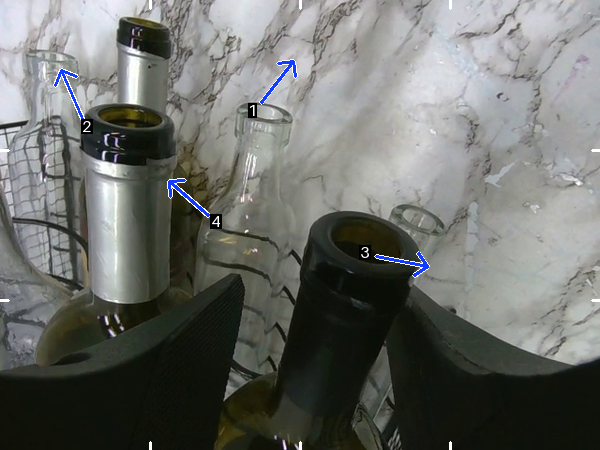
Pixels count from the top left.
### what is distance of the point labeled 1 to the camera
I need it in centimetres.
25.6 centimetres

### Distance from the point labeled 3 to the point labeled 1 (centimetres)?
15.6 centimetres

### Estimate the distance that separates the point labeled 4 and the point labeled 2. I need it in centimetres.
27.2 centimetres

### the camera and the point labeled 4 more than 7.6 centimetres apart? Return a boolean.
true

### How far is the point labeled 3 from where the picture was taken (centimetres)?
25.9 centimetres

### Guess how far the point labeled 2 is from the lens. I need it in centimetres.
34.3 centimetres

